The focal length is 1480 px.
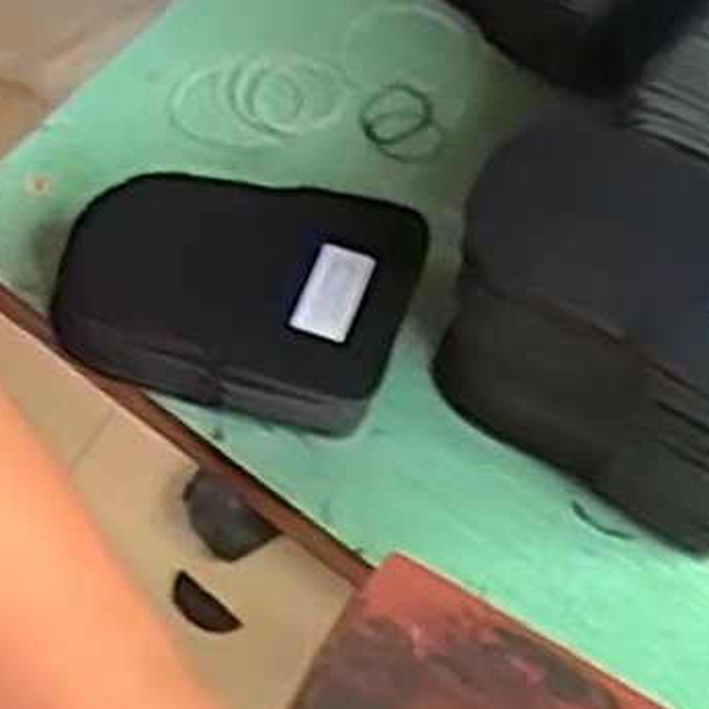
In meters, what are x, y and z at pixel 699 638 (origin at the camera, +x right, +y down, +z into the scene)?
(0.130, 0.108, 0.569)

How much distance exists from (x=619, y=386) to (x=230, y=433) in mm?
168

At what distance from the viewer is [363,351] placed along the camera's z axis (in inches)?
22.73

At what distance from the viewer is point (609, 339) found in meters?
0.496

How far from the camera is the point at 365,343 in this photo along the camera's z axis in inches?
22.82

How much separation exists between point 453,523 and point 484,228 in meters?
0.133

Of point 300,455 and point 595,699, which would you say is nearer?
point 595,699

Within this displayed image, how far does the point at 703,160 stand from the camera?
0.544 metres

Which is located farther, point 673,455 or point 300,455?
point 300,455

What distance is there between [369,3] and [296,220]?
6.02 inches

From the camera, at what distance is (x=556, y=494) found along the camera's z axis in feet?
1.934

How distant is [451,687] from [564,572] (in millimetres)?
118

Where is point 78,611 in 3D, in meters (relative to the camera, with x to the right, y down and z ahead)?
(-0.072, 0.068, 0.385)

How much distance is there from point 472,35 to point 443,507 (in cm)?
23.2

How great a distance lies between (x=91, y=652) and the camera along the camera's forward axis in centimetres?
38.2

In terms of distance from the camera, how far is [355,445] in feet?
1.964

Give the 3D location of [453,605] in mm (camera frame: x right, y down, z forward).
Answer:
(32, 82, 487)

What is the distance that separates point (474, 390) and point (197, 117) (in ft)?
0.609

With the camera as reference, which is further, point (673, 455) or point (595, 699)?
point (673, 455)

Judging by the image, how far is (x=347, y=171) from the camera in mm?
662

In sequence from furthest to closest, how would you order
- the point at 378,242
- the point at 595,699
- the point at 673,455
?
1. the point at 378,242
2. the point at 673,455
3. the point at 595,699

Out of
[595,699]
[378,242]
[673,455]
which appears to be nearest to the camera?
[595,699]

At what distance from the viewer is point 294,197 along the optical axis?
1.979 ft
